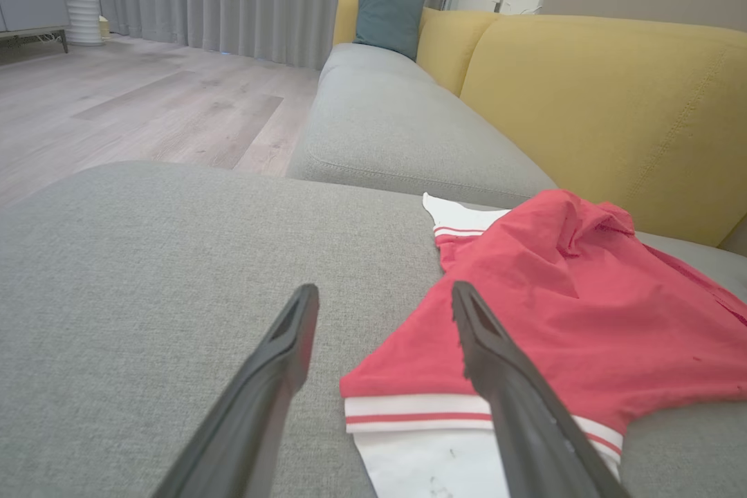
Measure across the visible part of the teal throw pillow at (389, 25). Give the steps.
True size ≈ 43.4 cm
Endpoints: (356, 21), (418, 30)
Apparent size = sqrt((418 - 356)^2 + (30 - 21)^2) = 63 px
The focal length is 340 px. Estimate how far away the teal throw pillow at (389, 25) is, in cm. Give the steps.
Distance from the camera = focal length * true size / apparent size = 340 * 43.4 / 63 = 234.2 cm
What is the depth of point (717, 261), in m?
0.458
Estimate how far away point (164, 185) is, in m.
0.345
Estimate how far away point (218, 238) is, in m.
0.280
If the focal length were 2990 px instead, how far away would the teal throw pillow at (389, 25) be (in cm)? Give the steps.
Distance from the camera = focal length * true size / apparent size = 2990 * 43.4 / 63 = 2059.8 cm
